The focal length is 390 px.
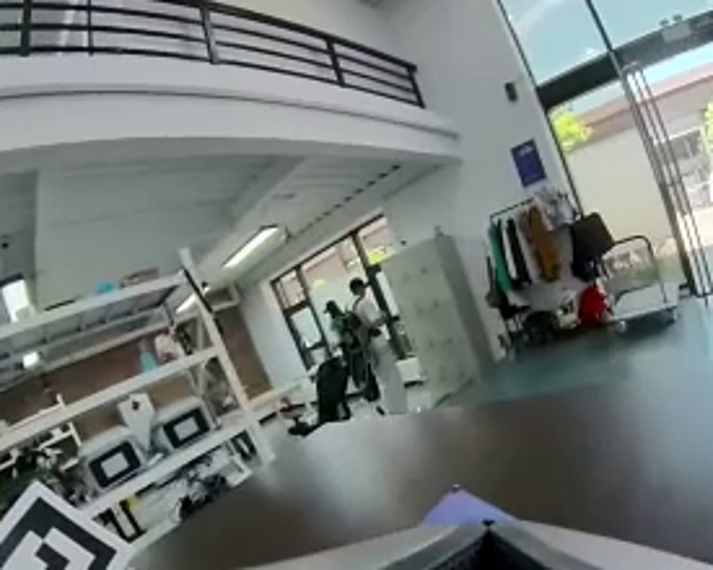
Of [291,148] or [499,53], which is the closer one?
[291,148]

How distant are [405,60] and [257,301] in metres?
4.460

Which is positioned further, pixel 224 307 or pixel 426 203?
pixel 224 307

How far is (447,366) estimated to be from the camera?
4590mm

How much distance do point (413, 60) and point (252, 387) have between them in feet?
17.476

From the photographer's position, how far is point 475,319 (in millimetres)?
4489

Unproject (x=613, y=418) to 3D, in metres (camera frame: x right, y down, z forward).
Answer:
(0.366, 0.195, 0.466)

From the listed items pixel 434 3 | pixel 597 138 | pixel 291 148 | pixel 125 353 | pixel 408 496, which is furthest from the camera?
pixel 125 353

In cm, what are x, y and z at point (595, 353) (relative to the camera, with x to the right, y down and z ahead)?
(195.5, 55.8, 280.9)

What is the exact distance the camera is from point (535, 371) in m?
3.183

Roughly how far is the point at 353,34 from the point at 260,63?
1658 millimetres

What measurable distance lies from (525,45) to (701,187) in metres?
2.544

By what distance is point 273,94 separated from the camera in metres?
2.674

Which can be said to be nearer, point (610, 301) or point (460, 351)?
point (610, 301)

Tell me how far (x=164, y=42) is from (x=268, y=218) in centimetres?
263.9

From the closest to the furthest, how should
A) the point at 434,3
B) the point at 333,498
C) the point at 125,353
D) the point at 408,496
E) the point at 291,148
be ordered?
the point at 408,496 < the point at 333,498 < the point at 291,148 < the point at 434,3 < the point at 125,353

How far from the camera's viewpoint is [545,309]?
375.5 centimetres

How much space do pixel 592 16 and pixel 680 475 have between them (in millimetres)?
4849

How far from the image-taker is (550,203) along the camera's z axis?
3.478 meters

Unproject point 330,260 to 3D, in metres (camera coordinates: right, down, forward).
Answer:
(-0.417, -0.391, 6.482)

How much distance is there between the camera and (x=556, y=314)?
364.6cm

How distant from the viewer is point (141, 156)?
2.206 meters

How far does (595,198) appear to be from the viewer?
12.007ft
